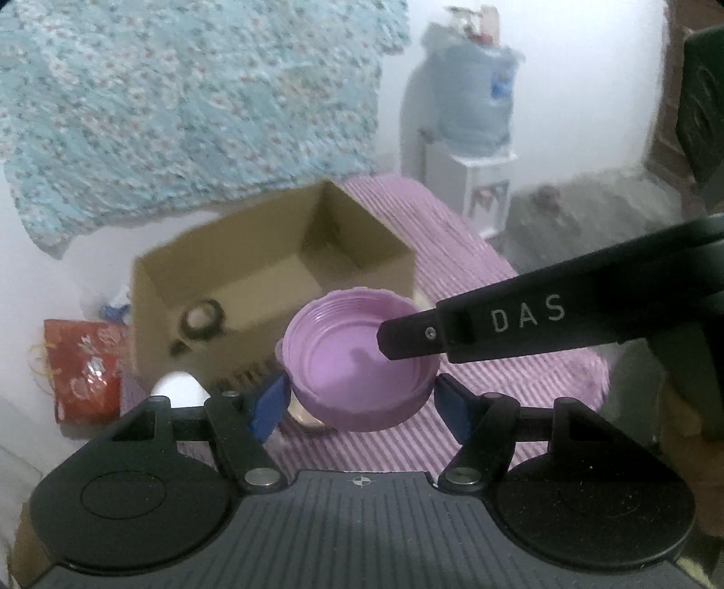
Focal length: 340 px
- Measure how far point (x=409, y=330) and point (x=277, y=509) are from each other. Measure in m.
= 0.075
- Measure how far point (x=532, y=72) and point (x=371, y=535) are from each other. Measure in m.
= 1.544
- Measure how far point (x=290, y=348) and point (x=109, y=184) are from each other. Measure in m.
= 1.000
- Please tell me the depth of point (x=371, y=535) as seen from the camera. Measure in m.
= 0.047
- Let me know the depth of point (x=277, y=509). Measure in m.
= 0.052
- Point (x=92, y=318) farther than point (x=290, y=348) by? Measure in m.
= 0.791
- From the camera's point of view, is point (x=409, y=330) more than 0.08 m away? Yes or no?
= yes
